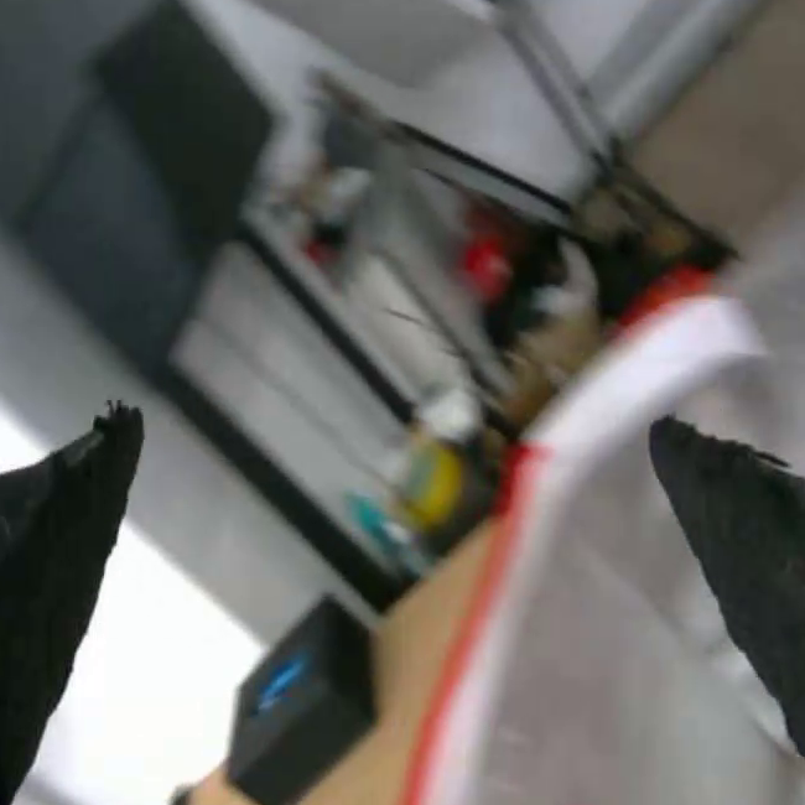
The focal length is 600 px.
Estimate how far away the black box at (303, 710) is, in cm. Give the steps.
Physical span ≈ 15.9 cm
Edge pixels: (258, 666), (345, 750)
Span in pixels = √((345 − 258)² + (750 − 666)²) = 121 px
Distance = focal length × physical span ÷ span in pixels = 600 × 15.9 ÷ 121 = 78.8 cm
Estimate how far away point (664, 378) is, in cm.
25.7
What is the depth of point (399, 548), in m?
1.15
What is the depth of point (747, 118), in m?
2.19
